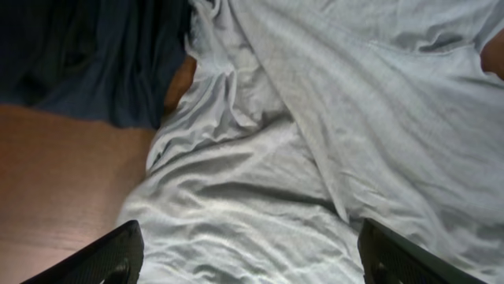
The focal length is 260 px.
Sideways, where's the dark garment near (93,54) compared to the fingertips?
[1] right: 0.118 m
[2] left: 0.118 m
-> [2]
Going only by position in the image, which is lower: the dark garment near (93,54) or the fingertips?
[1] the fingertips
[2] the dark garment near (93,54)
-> [1]
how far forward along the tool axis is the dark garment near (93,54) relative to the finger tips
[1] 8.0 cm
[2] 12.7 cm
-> [2]
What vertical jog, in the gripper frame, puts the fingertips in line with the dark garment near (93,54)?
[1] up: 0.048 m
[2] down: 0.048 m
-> [1]
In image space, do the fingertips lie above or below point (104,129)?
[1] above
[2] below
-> [2]
